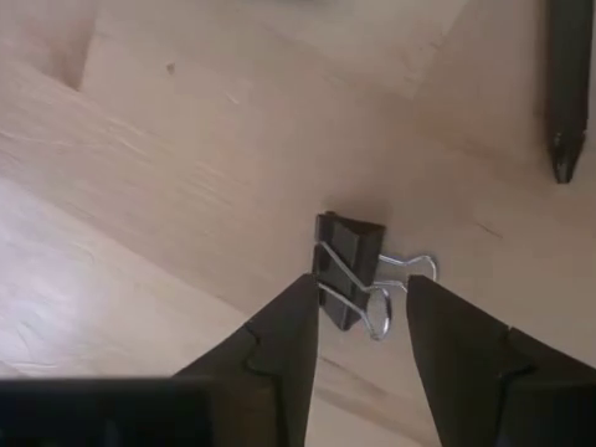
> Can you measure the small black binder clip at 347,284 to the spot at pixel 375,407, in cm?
5.9 cm.
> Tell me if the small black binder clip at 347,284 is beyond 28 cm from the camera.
Nope.
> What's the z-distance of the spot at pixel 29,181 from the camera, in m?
0.167 m.
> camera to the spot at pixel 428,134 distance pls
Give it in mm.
113 mm.
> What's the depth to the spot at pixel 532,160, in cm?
10.6 cm.
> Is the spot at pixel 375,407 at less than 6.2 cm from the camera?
Nope.
